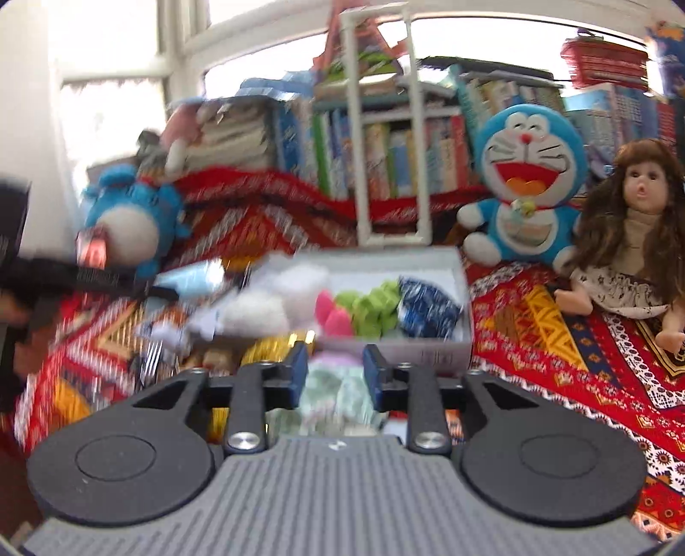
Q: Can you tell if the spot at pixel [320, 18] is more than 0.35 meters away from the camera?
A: Yep.
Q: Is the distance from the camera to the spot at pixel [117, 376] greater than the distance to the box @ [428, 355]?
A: Yep.
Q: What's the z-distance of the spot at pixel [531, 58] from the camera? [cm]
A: 50.9
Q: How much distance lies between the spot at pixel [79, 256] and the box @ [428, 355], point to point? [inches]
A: 24.7
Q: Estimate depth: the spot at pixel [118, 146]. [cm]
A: 62.5
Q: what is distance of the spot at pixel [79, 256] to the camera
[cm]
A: 46.9
